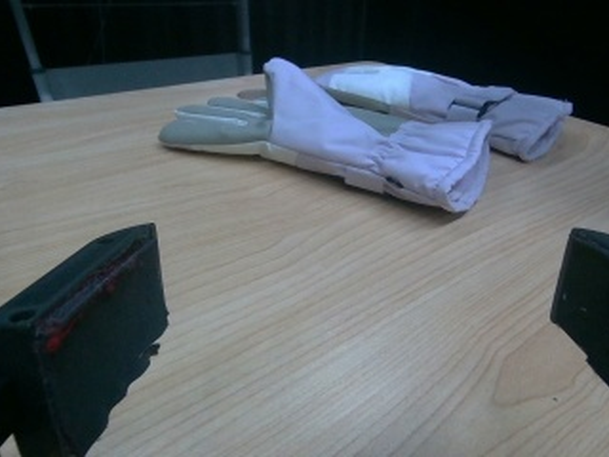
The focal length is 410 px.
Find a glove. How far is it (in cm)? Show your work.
Pixel: (408, 92)
Edge pixels: (318, 78), (558, 134)
Span in pixels = √((558 - 318)² + (134 - 78)²) = 246 px
Actual span ≈ 23.2 cm
Distance = focal length × actual span / span in pixels = 410 × 23.2 / 246 = 38.7 cm
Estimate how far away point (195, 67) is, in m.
1.46
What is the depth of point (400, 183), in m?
0.25
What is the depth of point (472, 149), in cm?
26.1
